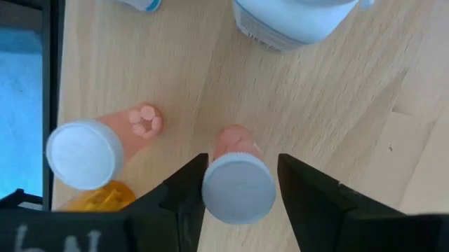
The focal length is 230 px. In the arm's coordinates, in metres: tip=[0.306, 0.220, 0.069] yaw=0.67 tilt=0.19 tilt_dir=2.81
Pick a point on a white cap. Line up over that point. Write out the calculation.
White cap: pixel (85, 149)
Going straight down, the gripper lands at: (247, 164)
Error right in the image ≈ -0.059 m
Error up in the image ≈ 0.015 m
Image right, in the arm's axes = (cos(yaw), sin(yaw)) = (cos(0.67), sin(0.67)) = (0.784, 0.621)
Image up, in the arm's axes = (-sin(yaw), cos(yaw)) = (-0.621, 0.784)
Move = error right × image right + error up × image up = -0.059 × (0.784, 0.621) + 0.015 × (-0.621, 0.784) = (-0.056, -0.025) m
New position = tip + move = (0.306, 0.220) + (-0.056, -0.025) = (0.250, 0.195) m
Length of the move = √((-0.056)² + (-0.025)²) = 0.061 m
Lined up before the move (within 0.02 m)? 0.061 ≥ 0.02, so no
